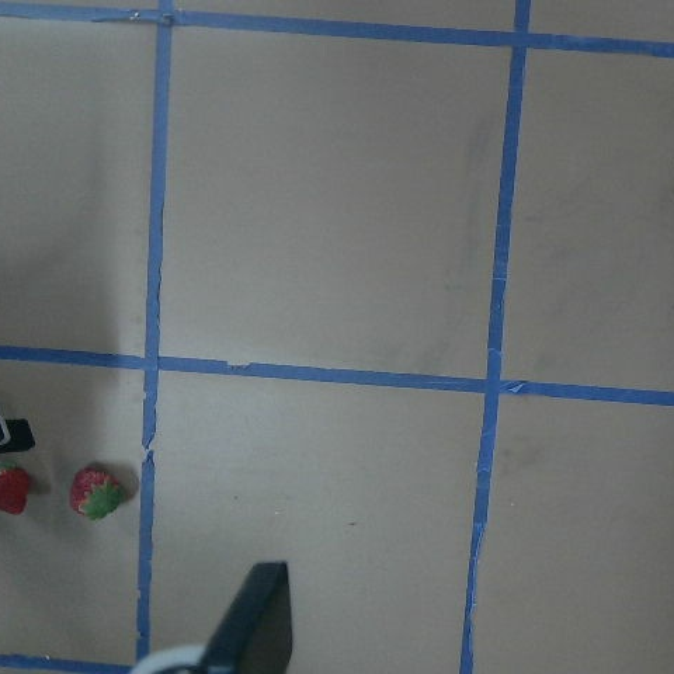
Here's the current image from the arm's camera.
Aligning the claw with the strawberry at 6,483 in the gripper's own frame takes 12 in to the left and 3 in down.
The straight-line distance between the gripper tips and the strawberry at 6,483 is 17 in.
